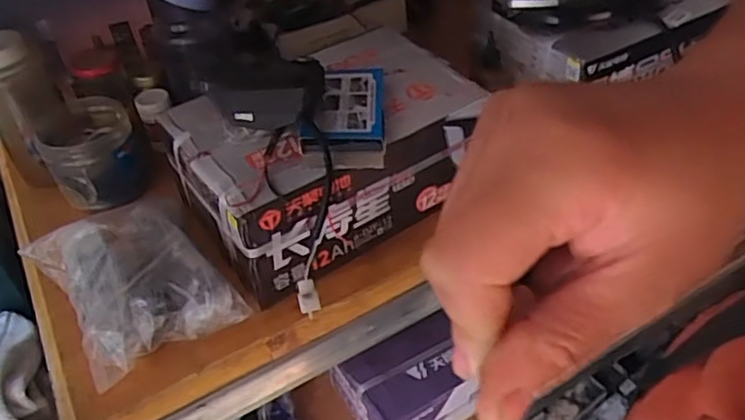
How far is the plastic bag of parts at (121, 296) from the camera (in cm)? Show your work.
Edge pixels: (93, 382), (243, 299)
Actual size ≈ 17.0 cm
Apparent size = √((243 - 93)² + (382 - 299)²) = 171 px
Focal length ≈ 620 px
Distance = focal length × actual size / apparent size = 620 × 17.0 / 171 = 61.6 cm
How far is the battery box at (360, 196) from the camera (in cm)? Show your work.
Edge pixels: (220, 242), (487, 91)
Actual size ≈ 34.4 cm
Apparent size = √((487 - 220)² + (242 - 91)²) = 307 px
Distance = focal length × actual size / apparent size = 620 × 34.4 / 307 = 69.5 cm
